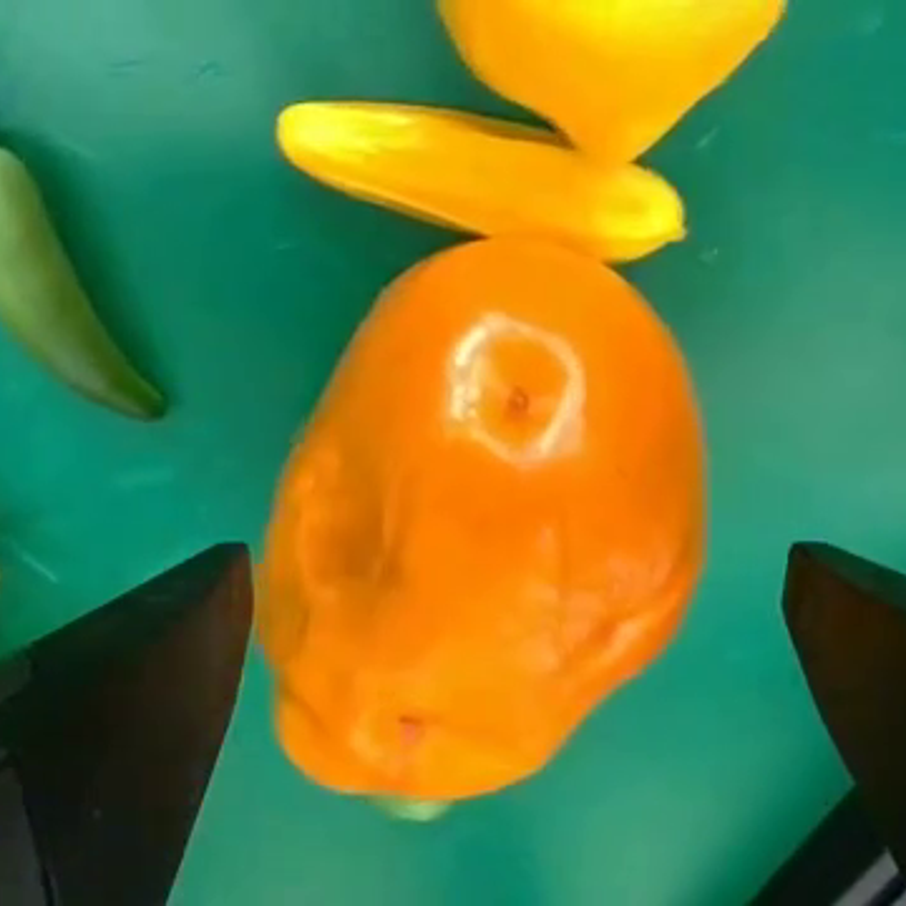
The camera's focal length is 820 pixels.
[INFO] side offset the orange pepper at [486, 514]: 0.3 inches to the left.
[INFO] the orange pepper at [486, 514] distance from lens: 4.1 inches.
